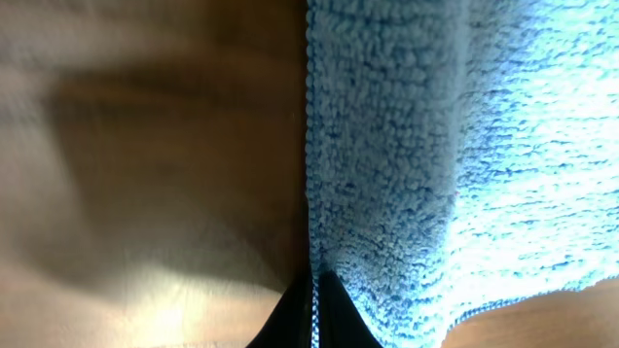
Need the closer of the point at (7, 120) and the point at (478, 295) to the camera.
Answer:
point at (7, 120)
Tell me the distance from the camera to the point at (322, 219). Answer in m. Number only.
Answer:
0.086
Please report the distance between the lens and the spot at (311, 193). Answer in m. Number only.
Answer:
0.081
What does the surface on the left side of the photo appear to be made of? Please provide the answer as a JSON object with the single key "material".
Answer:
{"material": "wood"}
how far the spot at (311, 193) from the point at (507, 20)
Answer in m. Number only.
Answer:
0.063
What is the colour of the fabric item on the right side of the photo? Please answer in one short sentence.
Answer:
The fabric item is light blue.
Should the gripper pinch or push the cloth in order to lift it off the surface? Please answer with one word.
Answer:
Pinch
